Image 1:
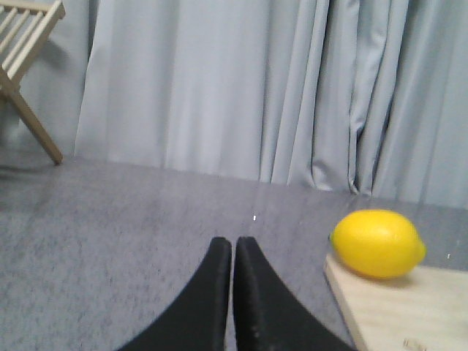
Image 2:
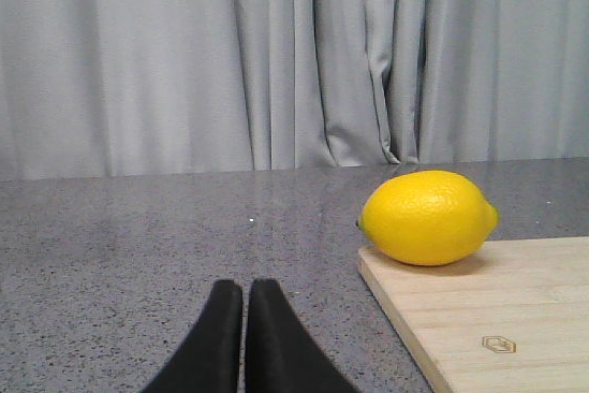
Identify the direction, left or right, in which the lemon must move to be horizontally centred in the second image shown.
Left

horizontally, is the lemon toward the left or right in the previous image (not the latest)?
Right

